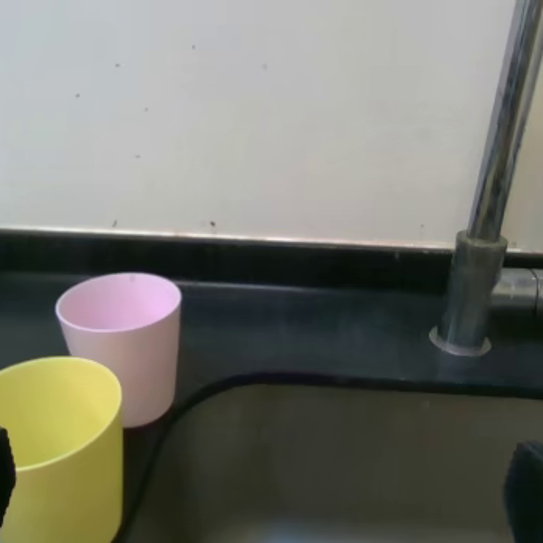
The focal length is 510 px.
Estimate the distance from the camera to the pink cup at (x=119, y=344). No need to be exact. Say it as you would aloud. Twenty-nine centimetres.
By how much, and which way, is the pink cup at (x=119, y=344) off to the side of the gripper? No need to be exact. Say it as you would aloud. Nine centimetres to the left.
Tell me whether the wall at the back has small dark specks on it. Yes, there are several small dark specks on the pale wall.
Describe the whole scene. A yellow cup and a pink cup stand on the left beside a sink set into a dark counter. A metal tap rises on the right, and a pale, speckled wall is behind the counter. Dark gripper tips show at the lower left and right edges.
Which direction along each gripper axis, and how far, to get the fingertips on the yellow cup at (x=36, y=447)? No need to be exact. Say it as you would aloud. Twelve centimetres to the left, twelve centimetres down, eleven centimetres forward.
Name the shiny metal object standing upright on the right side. It is a tap, shown with its metal base and upright pipe.
